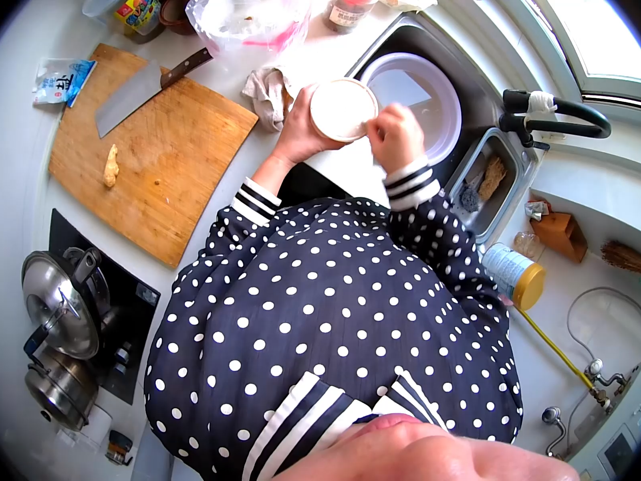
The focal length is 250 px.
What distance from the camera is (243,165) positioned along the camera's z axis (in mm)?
446

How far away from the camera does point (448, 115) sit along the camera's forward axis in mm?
596

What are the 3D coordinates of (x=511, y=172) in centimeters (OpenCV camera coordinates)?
(63.3, -22.9, 60.9)

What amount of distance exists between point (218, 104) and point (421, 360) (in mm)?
476

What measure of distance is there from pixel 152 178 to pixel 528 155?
1040 mm

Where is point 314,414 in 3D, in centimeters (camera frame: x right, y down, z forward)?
(-0.3, 10.7, 12.4)

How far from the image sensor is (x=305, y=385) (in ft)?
0.464

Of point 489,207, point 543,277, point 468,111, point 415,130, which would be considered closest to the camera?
point 415,130

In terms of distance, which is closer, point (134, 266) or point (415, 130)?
point (415, 130)

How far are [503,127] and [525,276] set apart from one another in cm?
42.6

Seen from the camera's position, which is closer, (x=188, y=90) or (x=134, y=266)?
(x=188, y=90)

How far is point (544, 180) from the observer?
1.722 ft

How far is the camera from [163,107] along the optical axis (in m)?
0.343

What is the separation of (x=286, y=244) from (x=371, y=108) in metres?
0.234

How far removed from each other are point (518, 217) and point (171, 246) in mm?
966

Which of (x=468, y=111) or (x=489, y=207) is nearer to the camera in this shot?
(x=468, y=111)

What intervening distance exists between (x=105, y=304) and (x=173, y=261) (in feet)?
1.002

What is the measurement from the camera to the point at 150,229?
1.362ft

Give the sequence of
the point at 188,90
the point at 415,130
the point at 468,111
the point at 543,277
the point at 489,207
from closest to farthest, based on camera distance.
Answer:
the point at 415,130, the point at 188,90, the point at 543,277, the point at 468,111, the point at 489,207

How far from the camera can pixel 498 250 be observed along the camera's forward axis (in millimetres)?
580

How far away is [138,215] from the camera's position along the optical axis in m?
0.399

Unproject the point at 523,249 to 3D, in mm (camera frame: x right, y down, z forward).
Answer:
(627, 23, 567)

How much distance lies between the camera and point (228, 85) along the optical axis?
0.385 m
